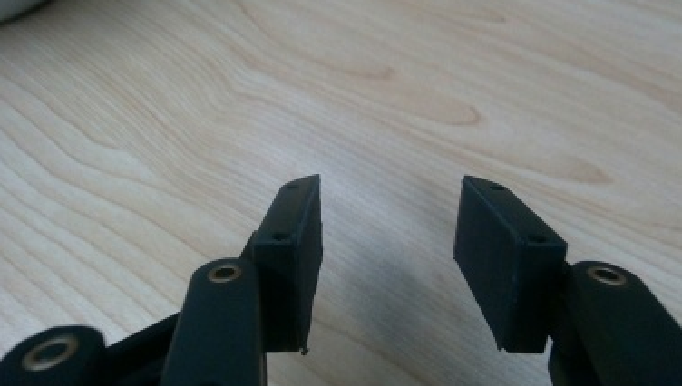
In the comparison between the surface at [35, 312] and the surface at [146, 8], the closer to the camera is the surface at [35, 312].
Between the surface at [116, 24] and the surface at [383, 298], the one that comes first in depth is the surface at [383, 298].
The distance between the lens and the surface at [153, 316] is 0.12 meters.
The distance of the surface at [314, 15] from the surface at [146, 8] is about 0.09 meters.
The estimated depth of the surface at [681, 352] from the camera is 0.05 meters.
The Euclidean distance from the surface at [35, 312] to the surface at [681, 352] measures 0.16 meters.
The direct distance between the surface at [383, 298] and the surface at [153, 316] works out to 0.07 meters.
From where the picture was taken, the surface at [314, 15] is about 0.19 meters away.
